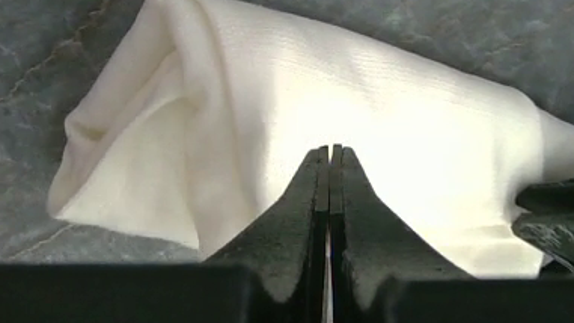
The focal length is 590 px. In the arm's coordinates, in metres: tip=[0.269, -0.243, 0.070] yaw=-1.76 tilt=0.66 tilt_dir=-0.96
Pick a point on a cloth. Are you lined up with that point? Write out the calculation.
Cloth: at (202, 115)
Spot straight below the gripper: (278, 111)
Offset right in the picture ≈ -0.020 m
Offset up in the picture ≈ 0.000 m
Picture right, in the arm's axes = (cos(yaw), sin(yaw)) = (cos(-1.76), sin(-1.76)) = (-0.188, -0.982)
Picture up, in the arm's axes = (-sin(yaw), cos(yaw)) = (0.982, -0.188)
Move = offset right × picture right + offset up × picture up = -0.020 × (-0.188, -0.982) + 0.000 × (0.982, -0.188) = (0.004, 0.020) m
New position = tip + move = (0.269, -0.243) + (0.004, 0.020) = (0.273, -0.223) m
Distance to move = √(0.004² + 0.020²) = 0.02040 m
Lined up (within 0.02 m)? 0.02040 ≥ 0.02, so no
